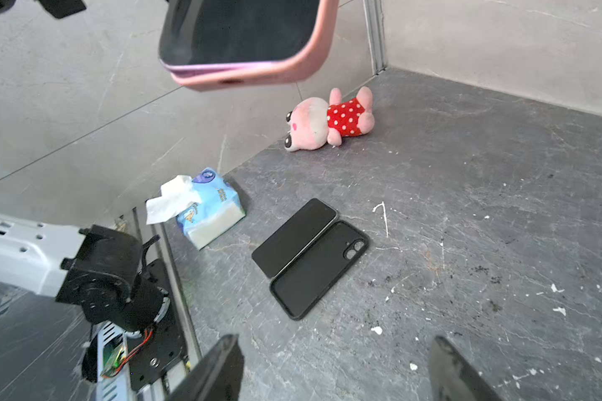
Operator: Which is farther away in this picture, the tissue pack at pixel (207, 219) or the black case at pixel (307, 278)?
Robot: The tissue pack
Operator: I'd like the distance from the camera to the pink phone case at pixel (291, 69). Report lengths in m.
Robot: 0.096 m
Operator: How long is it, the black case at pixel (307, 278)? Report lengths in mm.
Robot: 149 mm
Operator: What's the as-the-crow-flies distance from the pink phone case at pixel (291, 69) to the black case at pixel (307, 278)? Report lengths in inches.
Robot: 13.6 in
